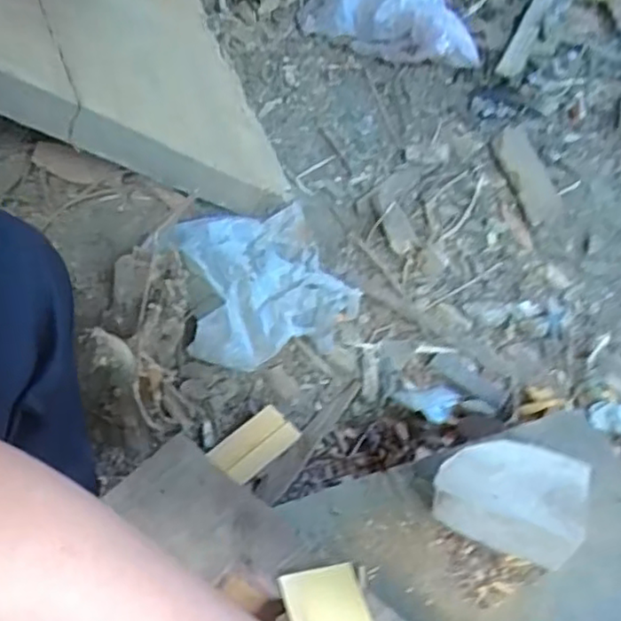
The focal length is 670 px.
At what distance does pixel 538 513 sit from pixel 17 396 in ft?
1.277

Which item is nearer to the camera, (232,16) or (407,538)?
(407,538)

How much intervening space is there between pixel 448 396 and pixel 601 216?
436 millimetres

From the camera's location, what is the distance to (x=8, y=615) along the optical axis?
0.217 m

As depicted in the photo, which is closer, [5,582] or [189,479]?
[5,582]

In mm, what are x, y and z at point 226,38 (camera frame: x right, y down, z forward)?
(-153, -463, 1213)

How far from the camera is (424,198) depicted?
102.5cm

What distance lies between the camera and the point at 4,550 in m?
0.216

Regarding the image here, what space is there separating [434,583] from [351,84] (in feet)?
2.856

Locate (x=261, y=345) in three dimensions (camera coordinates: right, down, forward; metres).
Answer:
(-0.058, 0.041, 0.757)

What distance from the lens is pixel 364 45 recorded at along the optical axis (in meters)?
1.225

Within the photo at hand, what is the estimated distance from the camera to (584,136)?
1.164 meters

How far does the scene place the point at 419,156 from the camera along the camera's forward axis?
1.072 metres

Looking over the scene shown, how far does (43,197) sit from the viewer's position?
2.907 feet

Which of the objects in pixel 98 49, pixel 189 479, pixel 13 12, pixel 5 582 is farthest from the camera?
pixel 98 49

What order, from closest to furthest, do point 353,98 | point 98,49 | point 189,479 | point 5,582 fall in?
point 5,582, point 189,479, point 98,49, point 353,98

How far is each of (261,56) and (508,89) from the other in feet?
1.330

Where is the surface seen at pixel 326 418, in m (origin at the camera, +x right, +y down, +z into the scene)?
(0.015, 0.125, 0.765)

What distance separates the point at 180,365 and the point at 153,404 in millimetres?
109

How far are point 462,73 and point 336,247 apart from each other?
45.3cm

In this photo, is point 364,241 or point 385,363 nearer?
point 385,363

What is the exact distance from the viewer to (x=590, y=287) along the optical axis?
96.0 cm

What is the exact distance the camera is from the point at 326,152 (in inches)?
41.98
